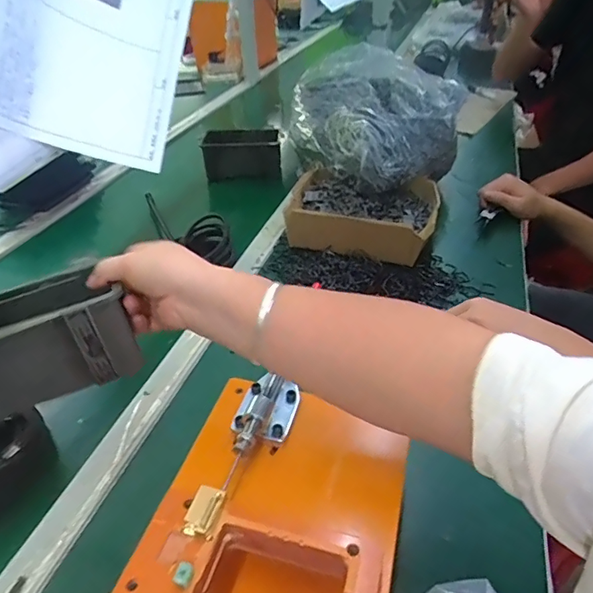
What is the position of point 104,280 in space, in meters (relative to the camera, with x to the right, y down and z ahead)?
(-0.156, -0.013, 0.397)

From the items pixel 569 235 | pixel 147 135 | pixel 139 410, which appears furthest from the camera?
pixel 569 235

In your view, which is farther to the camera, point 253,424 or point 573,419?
point 253,424

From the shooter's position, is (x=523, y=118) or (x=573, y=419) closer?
(x=573, y=419)

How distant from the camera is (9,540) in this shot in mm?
495

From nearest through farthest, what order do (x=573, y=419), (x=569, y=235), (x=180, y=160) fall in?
(x=573, y=419) → (x=569, y=235) → (x=180, y=160)

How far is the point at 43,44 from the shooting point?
14.31 inches

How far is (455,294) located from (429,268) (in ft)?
0.213

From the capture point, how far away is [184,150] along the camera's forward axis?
3.225 ft

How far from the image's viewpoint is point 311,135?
84.5 centimetres

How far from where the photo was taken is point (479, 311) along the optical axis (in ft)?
1.777

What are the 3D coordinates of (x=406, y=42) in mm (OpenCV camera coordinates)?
(348, -806, 1558)

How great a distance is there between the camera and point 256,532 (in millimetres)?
342

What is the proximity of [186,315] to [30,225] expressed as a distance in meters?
0.647

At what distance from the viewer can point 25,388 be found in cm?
37.6

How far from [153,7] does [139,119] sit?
0.090m

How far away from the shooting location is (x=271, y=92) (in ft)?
5.563

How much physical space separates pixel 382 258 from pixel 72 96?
49.5cm

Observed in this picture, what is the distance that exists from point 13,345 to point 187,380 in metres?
0.215

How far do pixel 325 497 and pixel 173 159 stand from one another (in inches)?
30.15

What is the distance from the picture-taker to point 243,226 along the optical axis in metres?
1.049

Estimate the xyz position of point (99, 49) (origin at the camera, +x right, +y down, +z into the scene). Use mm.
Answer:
(-156, -195, 389)

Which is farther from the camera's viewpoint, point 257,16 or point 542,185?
point 257,16
